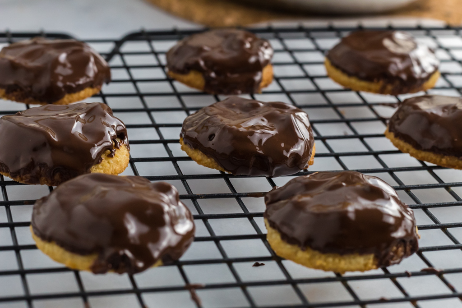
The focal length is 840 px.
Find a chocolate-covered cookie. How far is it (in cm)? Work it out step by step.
Location: (113, 223)
Opposite edges: (31, 223), (193, 225)
Size in pixels = sqrt((193 - 31)^2 + (225 - 223)^2) = 162 px
Actual size: about 5.2 cm
Depth = focal length * actual size / size in pixels = 840 * 5.2 / 162 = 27.0 cm
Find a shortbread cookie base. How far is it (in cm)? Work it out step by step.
Location: (327, 258)
Opposite edges: (271, 247), (398, 263)
Size in pixels = sqrt((398 - 271)^2 + (263 - 247)^2) = 128 px
Actual size: about 4.2 cm
Depth = focal length * actual size / size in pixels = 840 * 4.2 / 128 = 27.6 cm
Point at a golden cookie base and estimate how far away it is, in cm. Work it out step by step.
Location: (213, 162)
Opposite edges: (181, 149), (313, 160)
Size in pixels = sqrt((313 - 181)^2 + (160 - 149)^2) = 132 px
Actual size: about 5.2 cm
Depth = focal length * actual size / size in pixels = 840 * 5.2 / 132 = 33.1 cm
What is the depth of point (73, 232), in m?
0.267
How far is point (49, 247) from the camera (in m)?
0.271
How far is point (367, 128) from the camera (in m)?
0.388
